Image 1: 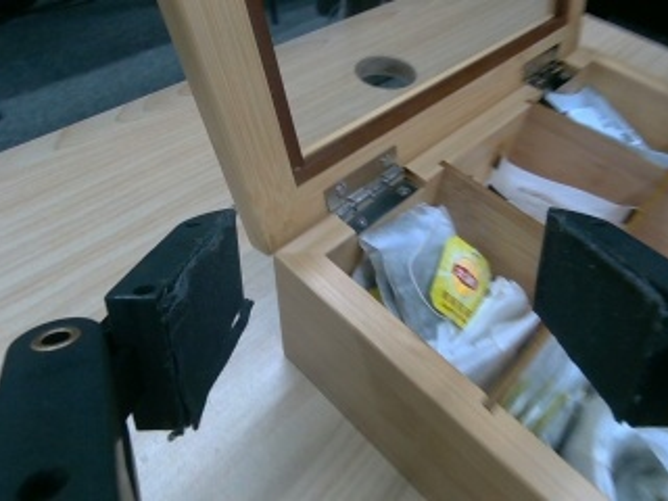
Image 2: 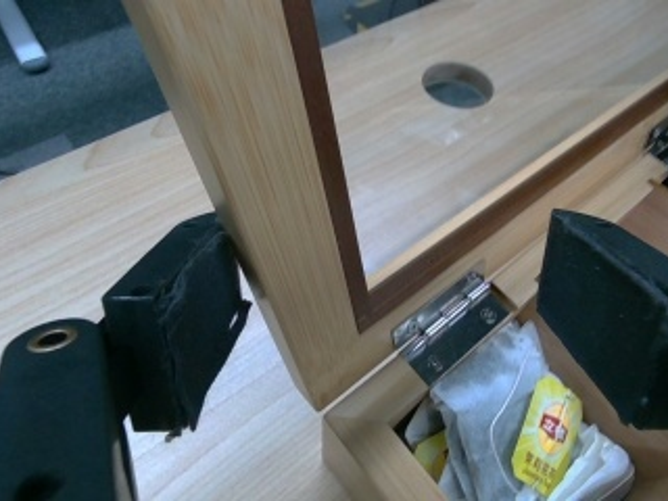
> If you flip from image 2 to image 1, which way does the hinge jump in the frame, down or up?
up
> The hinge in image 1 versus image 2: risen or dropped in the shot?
risen
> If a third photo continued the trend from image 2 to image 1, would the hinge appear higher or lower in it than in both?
higher
